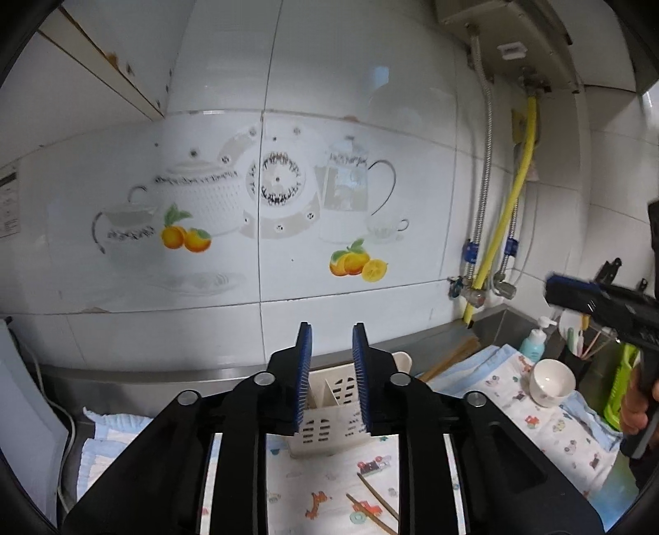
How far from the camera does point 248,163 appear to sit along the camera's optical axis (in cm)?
27.4

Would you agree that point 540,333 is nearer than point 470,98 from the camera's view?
No

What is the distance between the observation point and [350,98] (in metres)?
0.29

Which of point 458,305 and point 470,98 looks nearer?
point 470,98

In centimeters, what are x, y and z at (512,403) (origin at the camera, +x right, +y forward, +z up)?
(39.0, 38.5, -29.8)

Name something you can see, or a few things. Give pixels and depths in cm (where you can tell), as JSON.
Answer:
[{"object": "white slotted utensil holder", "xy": [325, 415], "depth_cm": 27.3}, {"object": "tiled wall", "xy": [288, 173], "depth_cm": 29.7}, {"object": "teal pump bottle", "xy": [534, 339], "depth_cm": 45.5}, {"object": "white cup", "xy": [551, 382]}, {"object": "patterned cloth", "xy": [536, 415]}]

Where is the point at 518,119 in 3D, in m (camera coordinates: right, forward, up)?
(0.461, 0.420, 0.362)

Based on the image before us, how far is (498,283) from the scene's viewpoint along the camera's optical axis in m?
0.49

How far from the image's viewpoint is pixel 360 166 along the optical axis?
329 millimetres

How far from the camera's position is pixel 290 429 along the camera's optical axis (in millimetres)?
66

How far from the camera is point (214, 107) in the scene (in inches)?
9.20

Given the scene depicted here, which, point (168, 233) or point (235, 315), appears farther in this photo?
point (235, 315)

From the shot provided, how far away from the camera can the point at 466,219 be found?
1.455ft

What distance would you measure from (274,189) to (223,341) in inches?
8.82

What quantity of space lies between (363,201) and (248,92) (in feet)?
0.70

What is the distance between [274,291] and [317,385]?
0.479 ft

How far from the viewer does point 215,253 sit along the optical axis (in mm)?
293

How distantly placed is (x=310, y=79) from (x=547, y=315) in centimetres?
73.6
